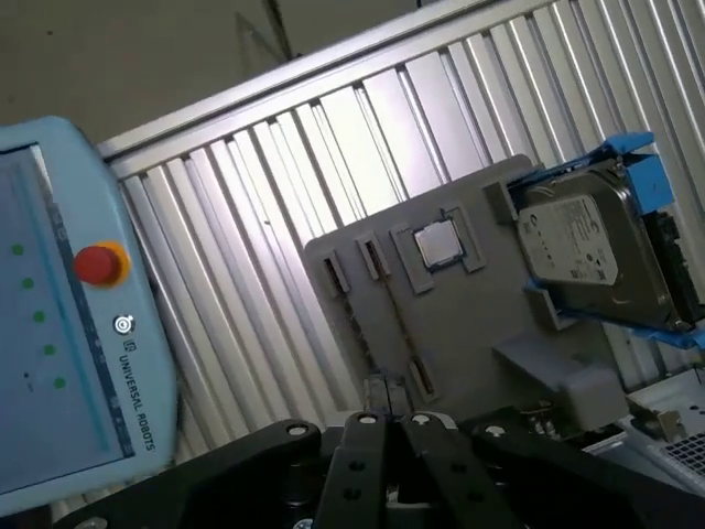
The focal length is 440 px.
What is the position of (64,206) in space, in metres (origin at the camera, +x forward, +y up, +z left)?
(0.337, 0.049, 0.226)

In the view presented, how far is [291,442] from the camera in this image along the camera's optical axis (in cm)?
10.3

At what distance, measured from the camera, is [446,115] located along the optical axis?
1.220 feet

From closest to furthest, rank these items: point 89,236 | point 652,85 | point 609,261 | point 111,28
1. point 609,261
2. point 89,236
3. point 652,85
4. point 111,28

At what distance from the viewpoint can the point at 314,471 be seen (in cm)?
10.4

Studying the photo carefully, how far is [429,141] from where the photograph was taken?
1.223ft

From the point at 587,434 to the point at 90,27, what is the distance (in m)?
1.422

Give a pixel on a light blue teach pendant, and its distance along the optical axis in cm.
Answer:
(54,309), 34.3 cm

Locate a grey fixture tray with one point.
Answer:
(474, 320)

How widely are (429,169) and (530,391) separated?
0.212 m

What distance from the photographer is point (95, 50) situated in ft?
3.761

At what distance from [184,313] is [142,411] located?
0.277ft

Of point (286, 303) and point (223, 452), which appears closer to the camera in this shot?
point (223, 452)

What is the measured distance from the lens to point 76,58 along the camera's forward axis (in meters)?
1.148

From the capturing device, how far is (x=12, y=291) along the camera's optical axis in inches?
13.47

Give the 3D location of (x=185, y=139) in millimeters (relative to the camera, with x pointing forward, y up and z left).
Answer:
(368, 111, 143)

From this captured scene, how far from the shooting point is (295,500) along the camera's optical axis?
0.339ft

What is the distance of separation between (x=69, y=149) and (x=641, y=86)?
477 millimetres

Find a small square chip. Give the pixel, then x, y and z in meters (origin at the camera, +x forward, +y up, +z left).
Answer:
(437, 244), at (0.358, 0.021, -0.069)

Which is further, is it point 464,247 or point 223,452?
point 464,247

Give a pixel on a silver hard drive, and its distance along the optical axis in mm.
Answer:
[594,248], 268 mm
